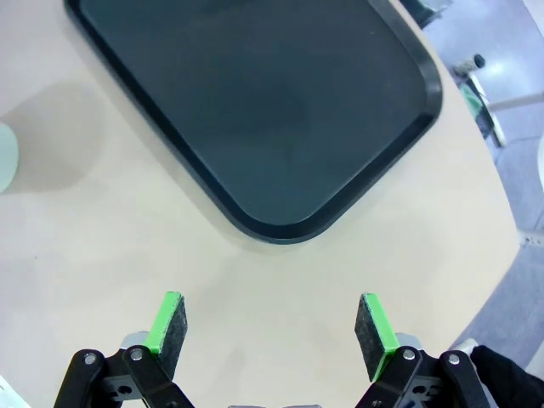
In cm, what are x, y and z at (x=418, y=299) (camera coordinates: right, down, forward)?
(15.7, 9.5, 29.7)

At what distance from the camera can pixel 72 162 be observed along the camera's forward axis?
21.1 cm

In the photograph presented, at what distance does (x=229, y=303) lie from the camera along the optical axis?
0.25 meters

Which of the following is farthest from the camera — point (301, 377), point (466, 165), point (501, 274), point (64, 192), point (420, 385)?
point (501, 274)

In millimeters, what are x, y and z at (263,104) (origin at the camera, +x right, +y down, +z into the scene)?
(-8, -88, 243)

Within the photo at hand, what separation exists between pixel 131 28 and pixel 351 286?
305mm

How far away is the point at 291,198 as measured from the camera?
0.832 ft

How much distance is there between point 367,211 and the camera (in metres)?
0.28

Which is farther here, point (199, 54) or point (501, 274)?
point (501, 274)

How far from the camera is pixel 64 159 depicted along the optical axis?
0.684 feet

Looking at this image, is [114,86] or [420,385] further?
[114,86]

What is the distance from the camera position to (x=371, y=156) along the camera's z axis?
269 millimetres

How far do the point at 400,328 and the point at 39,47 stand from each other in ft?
1.50

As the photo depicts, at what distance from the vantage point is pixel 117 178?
22.1 centimetres

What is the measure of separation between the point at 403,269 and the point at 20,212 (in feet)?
1.19

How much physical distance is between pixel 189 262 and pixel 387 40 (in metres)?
0.28

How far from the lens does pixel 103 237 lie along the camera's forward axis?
0.726 feet

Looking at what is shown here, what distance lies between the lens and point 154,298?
23.4 centimetres

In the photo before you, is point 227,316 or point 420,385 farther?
point 227,316

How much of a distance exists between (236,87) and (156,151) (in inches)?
3.24

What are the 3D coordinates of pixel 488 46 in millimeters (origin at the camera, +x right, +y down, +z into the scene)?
(1322, -1017, 1356)

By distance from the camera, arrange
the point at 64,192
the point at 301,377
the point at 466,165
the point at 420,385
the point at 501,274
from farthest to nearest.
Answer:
1. the point at 501,274
2. the point at 466,165
3. the point at 301,377
4. the point at 64,192
5. the point at 420,385

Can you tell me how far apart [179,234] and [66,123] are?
0.14 m
